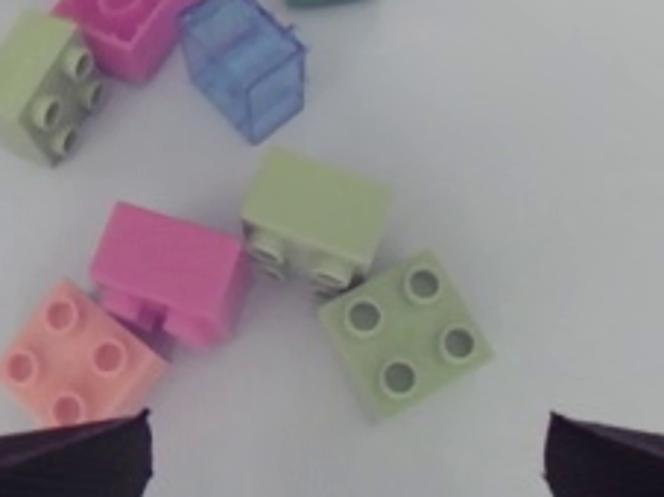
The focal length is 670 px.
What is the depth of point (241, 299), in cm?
16.3
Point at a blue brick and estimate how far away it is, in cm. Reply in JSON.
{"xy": [244, 51], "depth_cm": 16.0}
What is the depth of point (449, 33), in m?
0.201
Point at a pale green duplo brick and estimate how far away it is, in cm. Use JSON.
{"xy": [399, 323], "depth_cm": 15.5}
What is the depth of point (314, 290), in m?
0.173
